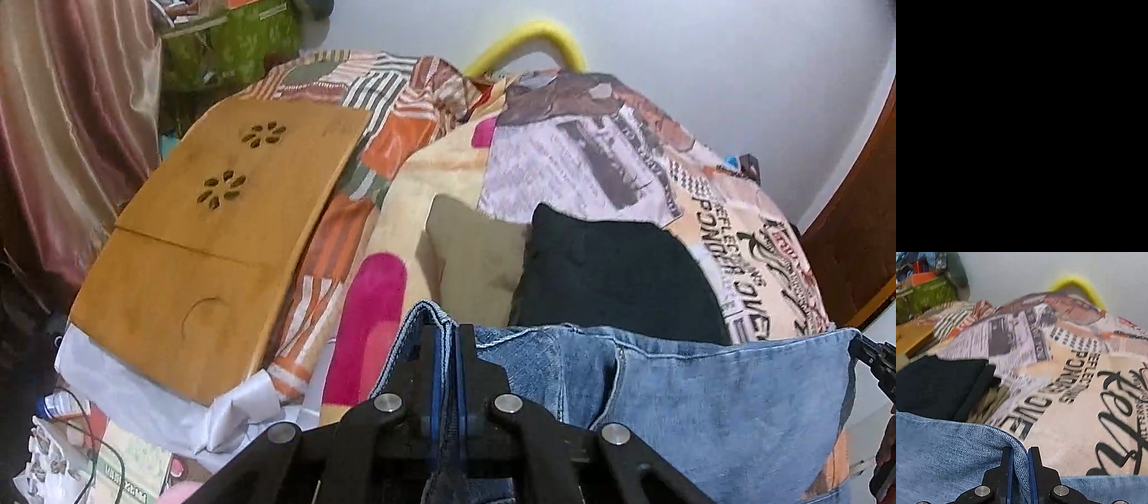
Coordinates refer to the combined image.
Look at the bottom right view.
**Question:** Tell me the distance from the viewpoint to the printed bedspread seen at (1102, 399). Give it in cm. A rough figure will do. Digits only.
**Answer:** 27

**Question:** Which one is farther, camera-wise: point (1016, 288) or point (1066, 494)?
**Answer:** point (1016, 288)

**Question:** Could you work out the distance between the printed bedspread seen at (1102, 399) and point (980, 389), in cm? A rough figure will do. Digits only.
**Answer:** 19

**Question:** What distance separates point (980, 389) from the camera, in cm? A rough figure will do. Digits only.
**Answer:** 31

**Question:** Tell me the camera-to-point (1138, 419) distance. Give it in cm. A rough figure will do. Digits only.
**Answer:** 24

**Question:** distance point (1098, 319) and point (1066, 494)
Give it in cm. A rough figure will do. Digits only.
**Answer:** 54

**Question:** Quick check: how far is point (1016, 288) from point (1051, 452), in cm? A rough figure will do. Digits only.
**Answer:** 142

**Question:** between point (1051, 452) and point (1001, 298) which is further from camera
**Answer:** point (1001, 298)

